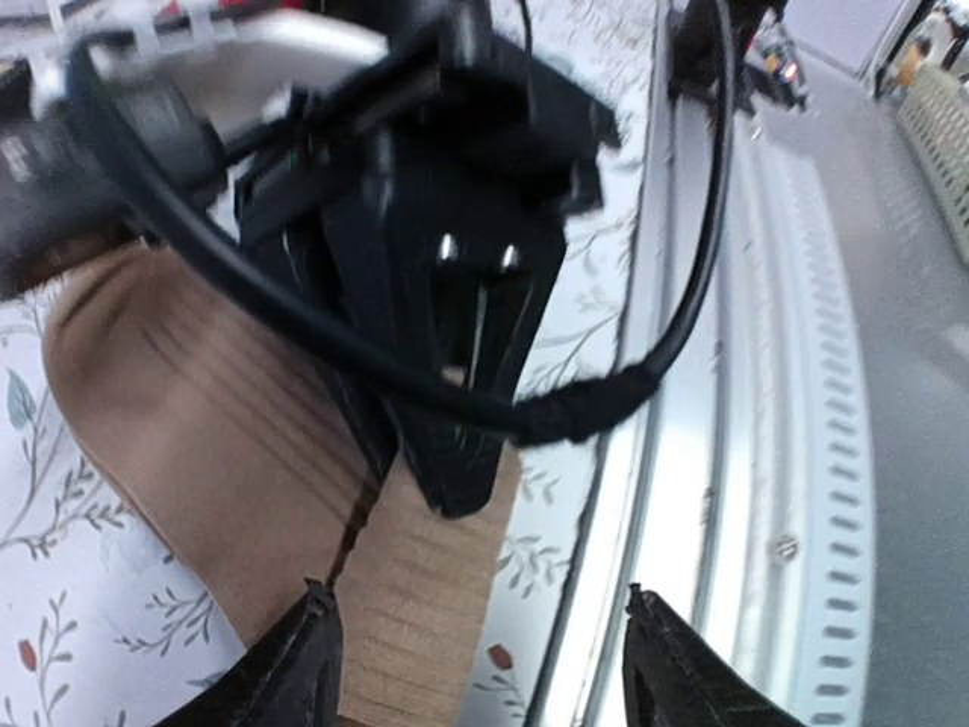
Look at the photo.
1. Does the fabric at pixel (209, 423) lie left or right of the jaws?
left
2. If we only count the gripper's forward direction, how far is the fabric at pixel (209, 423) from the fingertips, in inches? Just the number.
2.5
